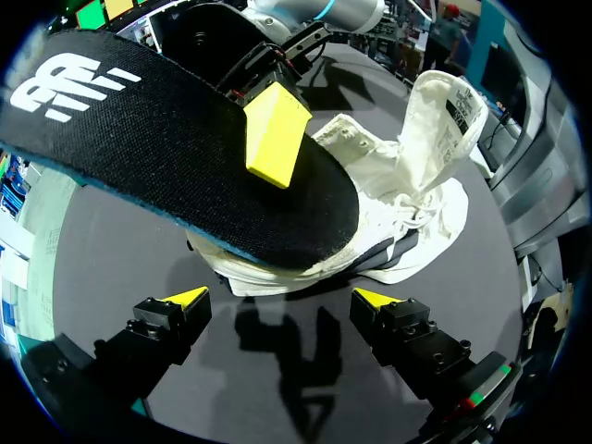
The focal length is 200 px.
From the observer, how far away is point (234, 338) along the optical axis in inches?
6.36

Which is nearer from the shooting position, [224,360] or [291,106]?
[291,106]

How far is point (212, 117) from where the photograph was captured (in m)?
0.061

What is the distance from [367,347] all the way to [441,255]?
0.140 metres

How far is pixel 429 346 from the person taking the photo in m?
0.047

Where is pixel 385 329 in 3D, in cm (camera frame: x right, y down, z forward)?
(4.2, 4.7, 6.9)

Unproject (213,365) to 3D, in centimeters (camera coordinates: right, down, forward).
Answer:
(-7.7, 14.6, 14.7)

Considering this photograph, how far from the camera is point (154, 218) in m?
0.224

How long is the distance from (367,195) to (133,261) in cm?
29.3

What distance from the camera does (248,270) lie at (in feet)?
0.369

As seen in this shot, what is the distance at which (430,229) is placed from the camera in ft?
0.458

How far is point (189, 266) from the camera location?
0.194 meters

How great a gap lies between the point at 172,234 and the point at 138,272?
0.073 m

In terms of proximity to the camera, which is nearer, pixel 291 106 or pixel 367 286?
pixel 291 106

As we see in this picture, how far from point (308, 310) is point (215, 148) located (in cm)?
16.2

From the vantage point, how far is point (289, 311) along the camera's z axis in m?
0.173

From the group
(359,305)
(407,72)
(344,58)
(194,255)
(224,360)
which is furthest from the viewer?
(407,72)
